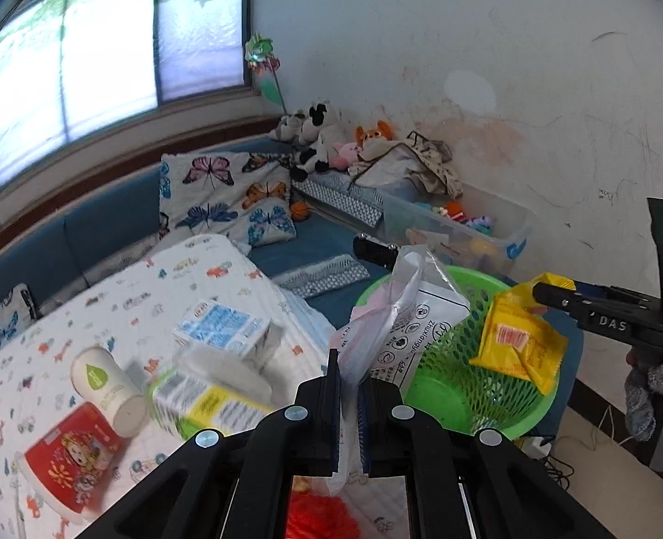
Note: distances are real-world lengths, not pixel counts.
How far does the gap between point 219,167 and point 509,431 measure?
1.233 m

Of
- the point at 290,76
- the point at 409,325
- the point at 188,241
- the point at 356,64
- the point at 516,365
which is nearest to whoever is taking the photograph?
the point at 409,325

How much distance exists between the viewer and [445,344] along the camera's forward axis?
0.465 m

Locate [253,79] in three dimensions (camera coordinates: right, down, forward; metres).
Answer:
(-0.587, -1.411, 1.715)

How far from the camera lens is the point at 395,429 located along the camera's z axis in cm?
7.0

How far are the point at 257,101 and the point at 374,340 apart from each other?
85.02 inches

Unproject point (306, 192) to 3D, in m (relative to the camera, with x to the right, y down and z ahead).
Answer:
(-0.114, -0.350, 1.269)

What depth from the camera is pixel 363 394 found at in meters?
0.085

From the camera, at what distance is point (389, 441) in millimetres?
67

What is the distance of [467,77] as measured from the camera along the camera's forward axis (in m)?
0.700

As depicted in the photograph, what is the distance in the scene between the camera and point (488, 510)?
3.7 centimetres

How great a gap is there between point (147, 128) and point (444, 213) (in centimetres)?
178.3

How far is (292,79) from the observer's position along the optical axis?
1372mm

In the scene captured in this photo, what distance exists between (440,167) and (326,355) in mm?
819

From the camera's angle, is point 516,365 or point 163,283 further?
point 163,283

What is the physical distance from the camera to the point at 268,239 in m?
1.088

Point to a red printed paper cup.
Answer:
(67,457)

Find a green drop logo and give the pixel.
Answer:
[97,378]

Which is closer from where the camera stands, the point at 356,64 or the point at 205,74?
the point at 356,64
